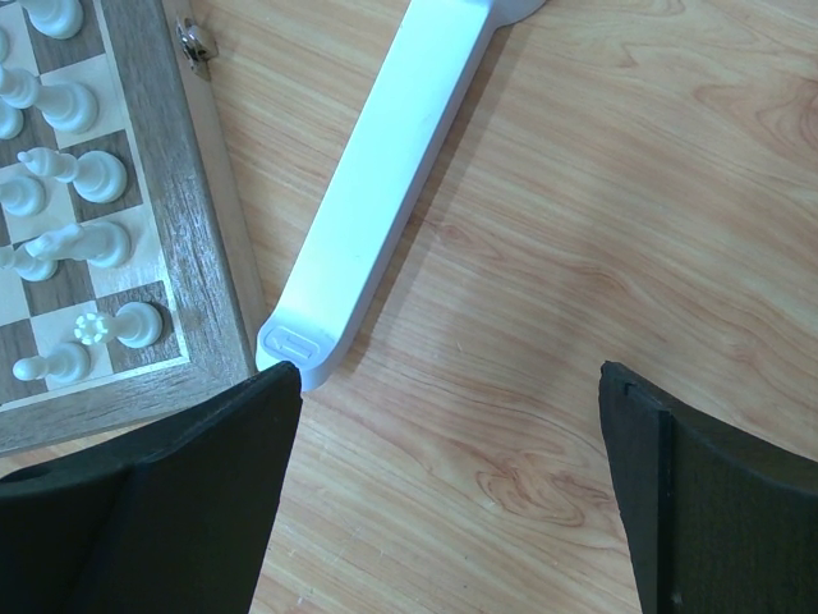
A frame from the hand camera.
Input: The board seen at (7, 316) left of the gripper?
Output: Yep.
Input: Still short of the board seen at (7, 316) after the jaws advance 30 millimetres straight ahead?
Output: Yep.
